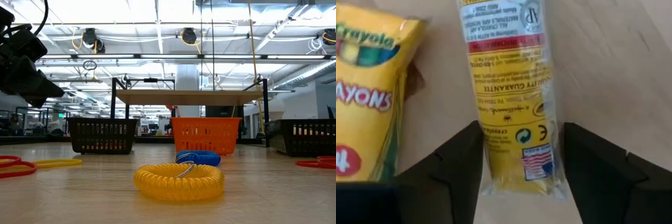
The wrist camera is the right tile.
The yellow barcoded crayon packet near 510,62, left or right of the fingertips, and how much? 0.5 cm left
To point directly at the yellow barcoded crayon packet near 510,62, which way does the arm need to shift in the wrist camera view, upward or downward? up
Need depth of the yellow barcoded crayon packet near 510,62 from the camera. roughly 8.6 cm
